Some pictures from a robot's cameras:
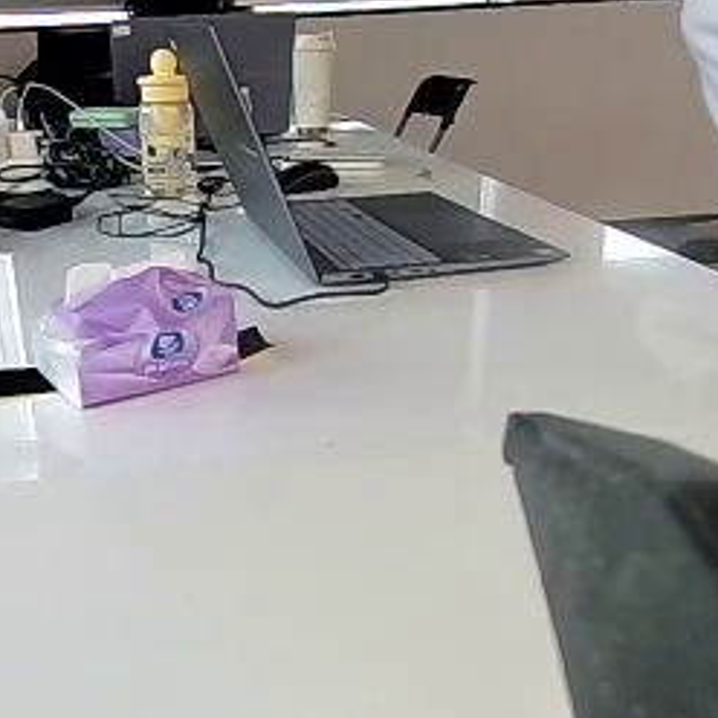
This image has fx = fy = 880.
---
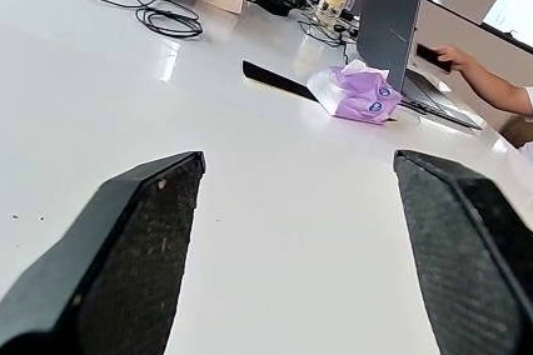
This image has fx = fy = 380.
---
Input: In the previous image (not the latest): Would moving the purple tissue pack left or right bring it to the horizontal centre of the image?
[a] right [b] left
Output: a
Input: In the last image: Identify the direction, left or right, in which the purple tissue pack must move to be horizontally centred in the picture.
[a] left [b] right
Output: a
